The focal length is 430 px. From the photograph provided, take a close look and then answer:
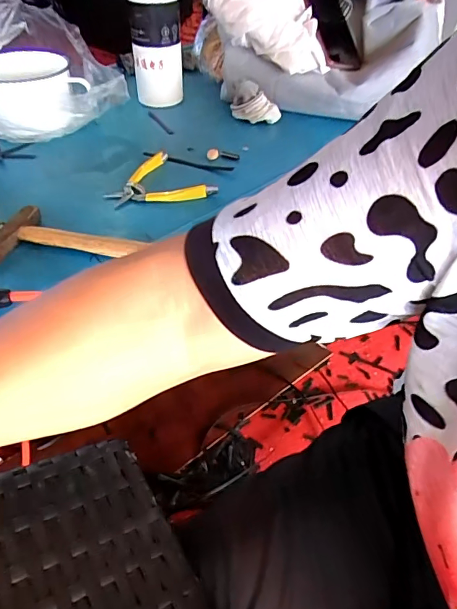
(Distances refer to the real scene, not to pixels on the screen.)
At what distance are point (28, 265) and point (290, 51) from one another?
53.8 cm

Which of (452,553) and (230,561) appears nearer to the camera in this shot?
(452,553)

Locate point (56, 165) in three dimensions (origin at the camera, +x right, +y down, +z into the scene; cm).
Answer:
(-26.2, -21.1, 64.8)

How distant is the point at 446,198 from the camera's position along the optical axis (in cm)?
16.8

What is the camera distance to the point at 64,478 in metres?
0.302

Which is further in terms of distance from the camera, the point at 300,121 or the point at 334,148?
the point at 300,121

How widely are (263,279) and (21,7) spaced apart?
0.789 meters

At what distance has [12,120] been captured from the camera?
643 mm

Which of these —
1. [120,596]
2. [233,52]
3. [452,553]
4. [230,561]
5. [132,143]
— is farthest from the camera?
[233,52]

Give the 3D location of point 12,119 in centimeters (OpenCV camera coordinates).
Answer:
(-32.7, -27.8, 64.3)

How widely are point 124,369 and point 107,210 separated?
0.381 meters

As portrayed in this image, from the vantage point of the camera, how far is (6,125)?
64.8cm

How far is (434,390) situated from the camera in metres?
0.227

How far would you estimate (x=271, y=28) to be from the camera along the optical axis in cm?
69.9

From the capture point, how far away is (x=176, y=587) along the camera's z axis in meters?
0.275

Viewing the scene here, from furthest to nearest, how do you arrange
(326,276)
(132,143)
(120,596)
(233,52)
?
(233,52) > (132,143) > (120,596) > (326,276)

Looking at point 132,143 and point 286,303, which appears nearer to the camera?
point 286,303

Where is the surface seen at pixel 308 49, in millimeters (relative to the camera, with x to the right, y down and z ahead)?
(128, -409, 709)

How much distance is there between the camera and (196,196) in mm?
570

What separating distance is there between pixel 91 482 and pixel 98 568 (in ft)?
0.194

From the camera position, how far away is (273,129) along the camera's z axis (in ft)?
2.430

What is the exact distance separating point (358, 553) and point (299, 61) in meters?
0.706

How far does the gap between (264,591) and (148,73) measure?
787mm
